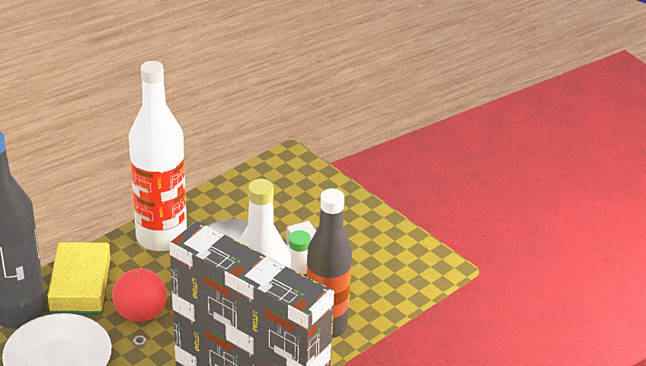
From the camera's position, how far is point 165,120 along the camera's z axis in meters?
1.82

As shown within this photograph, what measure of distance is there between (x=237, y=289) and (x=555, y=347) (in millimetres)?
543

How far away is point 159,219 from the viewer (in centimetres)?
190.5

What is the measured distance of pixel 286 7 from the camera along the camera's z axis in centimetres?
391.3

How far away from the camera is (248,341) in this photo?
1532 millimetres

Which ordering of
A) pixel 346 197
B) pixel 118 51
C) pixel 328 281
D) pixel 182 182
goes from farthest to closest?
pixel 118 51, pixel 346 197, pixel 182 182, pixel 328 281

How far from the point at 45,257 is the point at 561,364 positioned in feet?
5.15

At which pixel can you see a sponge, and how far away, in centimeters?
[79,278], 184.1 centimeters

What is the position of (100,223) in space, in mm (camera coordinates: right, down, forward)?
(-529, 97, 3129)

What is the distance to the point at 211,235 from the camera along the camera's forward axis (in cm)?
153.5

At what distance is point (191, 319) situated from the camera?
5.181 feet

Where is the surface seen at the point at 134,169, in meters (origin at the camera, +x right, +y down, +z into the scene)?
(-0.267, -0.019, 1.866)

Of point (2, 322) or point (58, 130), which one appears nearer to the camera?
point (2, 322)

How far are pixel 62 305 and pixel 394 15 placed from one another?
7.388 feet

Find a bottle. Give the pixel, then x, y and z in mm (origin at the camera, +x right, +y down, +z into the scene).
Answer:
(332,257), at (12, 97, 1726)

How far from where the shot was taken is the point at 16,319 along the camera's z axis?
180.1 cm

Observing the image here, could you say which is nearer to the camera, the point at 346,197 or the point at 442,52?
the point at 346,197

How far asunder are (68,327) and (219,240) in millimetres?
377

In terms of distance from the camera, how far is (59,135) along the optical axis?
339.1 cm
